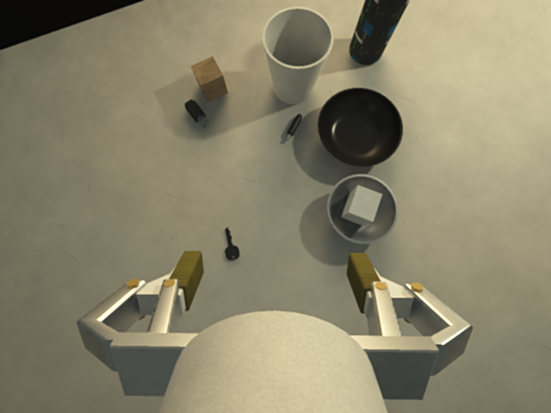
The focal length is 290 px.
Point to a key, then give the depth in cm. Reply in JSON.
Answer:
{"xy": [231, 247], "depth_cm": 40.0}

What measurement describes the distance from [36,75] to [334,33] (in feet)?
1.579

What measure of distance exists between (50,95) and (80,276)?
11.29 inches

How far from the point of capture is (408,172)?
1.389 ft

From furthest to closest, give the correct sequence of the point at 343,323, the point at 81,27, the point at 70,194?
the point at 81,27
the point at 70,194
the point at 343,323

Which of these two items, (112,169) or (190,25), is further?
(190,25)

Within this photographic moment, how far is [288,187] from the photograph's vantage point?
16.51 inches

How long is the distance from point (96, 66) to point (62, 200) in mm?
220

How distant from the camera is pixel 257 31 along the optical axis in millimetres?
469

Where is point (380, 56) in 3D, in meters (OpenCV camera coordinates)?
(0.162, -0.232, 0.443)

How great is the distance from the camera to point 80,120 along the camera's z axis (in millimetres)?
440

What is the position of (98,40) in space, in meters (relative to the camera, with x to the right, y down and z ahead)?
(-0.288, -0.271, 0.466)

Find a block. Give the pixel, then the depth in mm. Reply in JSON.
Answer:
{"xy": [362, 206], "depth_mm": 365}

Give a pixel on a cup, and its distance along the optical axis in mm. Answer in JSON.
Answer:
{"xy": [296, 47], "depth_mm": 413}

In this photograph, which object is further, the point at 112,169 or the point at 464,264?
the point at 112,169

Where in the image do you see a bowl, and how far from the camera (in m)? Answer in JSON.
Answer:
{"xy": [353, 228], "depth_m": 0.404}

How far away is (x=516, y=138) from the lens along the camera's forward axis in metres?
0.433

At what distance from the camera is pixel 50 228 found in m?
0.408

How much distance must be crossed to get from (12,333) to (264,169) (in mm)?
405

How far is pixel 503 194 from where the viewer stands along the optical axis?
417 mm

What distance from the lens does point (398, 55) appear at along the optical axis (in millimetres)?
460

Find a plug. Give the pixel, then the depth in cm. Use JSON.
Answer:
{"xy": [294, 126], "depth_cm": 42.6}
